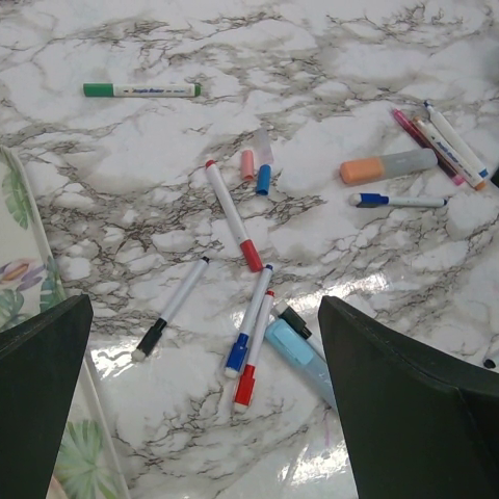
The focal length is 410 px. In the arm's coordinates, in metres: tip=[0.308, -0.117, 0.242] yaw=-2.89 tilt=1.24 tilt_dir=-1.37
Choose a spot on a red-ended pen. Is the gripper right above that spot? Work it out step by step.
Red-ended pen: pixel (245, 387)
Going straight down, the gripper lands at: (178, 364)
Offset right in the image ≈ 0.058 m
Offset up in the image ≈ -0.019 m
Image right, in the arm's axes = (cos(yaw), sin(yaw)) = (cos(-2.89), sin(-2.89)) = (-0.969, -0.249)
Image up, in the arm's axes = (-sin(yaw), cos(yaw)) = (0.249, -0.969)
Move = offset right × image right + offset up × image up = 0.058 × (-0.969, -0.249) + (-0.019) × (0.249, -0.969) = (-0.061, 0.004) m
New position = tip + move = (0.308, -0.117) + (-0.061, 0.004) = (0.247, -0.113) m
Distance to move = √((-0.061)² + 0.004²) = 0.061 m
Lined up (within 0.02 m)? 0.061 ≥ 0.02, so no
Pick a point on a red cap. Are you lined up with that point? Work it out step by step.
Red cap: pixel (247, 248)
Going straight down, the gripper lands at: (178, 364)
Offset right in the image ≈ 0.062 m
Offset up in the image ≈ 0.107 m
Image right, in the arm's axes = (cos(yaw), sin(yaw)) = (cos(-2.89), sin(-2.89)) = (-0.969, -0.249)
Image up, in the arm's axes = (-sin(yaw), cos(yaw)) = (0.249, -0.969)
Move = offset right × image right + offset up × image up = 0.062 × (-0.969, -0.249) + 0.107 × (0.249, -0.969) = (-0.033, -0.119) m
New position = tip + move = (0.308, -0.117) + (-0.033, -0.119) = (0.275, -0.236) m
Distance to move = √((-0.033)² + (-0.119)²) = 0.123 m
Lined up (within 0.02 m)? 0.123 ≥ 0.02, so no
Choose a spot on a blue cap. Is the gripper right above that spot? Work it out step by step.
Blue cap: pixel (264, 172)
Going straight down, the gripper lands at: (178, 364)
Offset right in the image ≈ 0.080 m
Offset up in the image ≈ 0.191 m
Image right, in the arm's axes = (cos(yaw), sin(yaw)) = (cos(-2.89), sin(-2.89)) = (-0.969, -0.249)
Image up, in the arm's axes = (-sin(yaw), cos(yaw)) = (0.249, -0.969)
Move = offset right × image right + offset up × image up = 0.080 × (-0.969, -0.249) + 0.191 × (0.249, -0.969) = (-0.030, -0.205) m
New position = tip + move = (0.308, -0.117) + (-0.030, -0.205) = (0.278, -0.322) m
Distance to move = √((-0.030)² + (-0.205)²) = 0.207 m
Lined up (within 0.02 m)? 0.207 ≥ 0.02, so no
